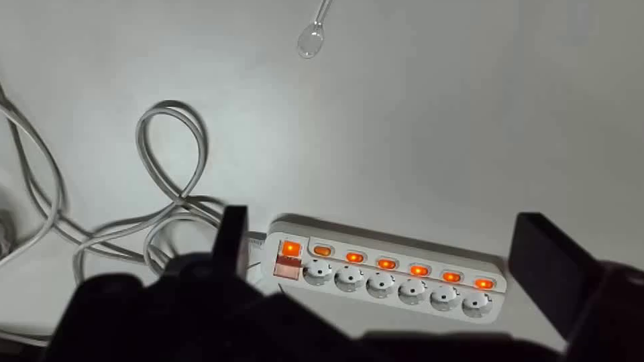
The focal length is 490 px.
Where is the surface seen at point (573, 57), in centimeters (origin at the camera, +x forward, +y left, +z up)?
(57.6, -28.4, 14.0)

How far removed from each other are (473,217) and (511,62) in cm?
19.9

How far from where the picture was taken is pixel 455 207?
0.648m

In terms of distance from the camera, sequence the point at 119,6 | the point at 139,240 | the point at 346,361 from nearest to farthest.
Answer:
the point at 346,361
the point at 119,6
the point at 139,240

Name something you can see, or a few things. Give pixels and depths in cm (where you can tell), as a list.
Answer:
- clear spoon [311, 39]
- lit switch [355, 257]: 63.7 cm
- main switch [291, 249]: 63.5 cm
- power strip [398, 277]: 64.6 cm

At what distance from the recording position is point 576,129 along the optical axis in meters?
0.607

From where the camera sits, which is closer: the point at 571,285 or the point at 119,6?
the point at 571,285

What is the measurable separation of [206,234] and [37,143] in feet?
0.825

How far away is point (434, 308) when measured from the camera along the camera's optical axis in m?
0.661

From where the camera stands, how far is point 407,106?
1.971 feet

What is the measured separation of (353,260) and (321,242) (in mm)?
48

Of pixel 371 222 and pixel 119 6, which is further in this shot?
pixel 371 222

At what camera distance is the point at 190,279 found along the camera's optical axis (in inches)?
4.36

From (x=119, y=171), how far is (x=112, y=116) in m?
0.074

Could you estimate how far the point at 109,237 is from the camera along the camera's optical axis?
2.089ft

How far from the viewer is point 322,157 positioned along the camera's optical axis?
62.7 cm

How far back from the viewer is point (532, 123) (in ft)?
1.989

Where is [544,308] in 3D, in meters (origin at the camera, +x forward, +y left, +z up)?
(0.147, -0.064, -0.037)
